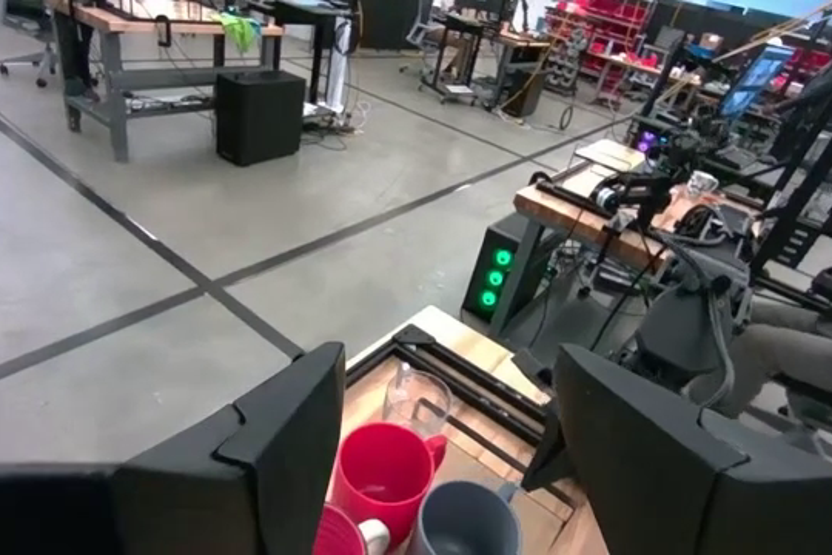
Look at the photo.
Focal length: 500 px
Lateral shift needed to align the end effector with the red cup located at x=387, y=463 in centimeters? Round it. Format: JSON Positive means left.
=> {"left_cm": 4}
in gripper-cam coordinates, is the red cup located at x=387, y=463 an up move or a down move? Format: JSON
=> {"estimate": "down"}
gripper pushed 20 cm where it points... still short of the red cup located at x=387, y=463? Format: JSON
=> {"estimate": true}
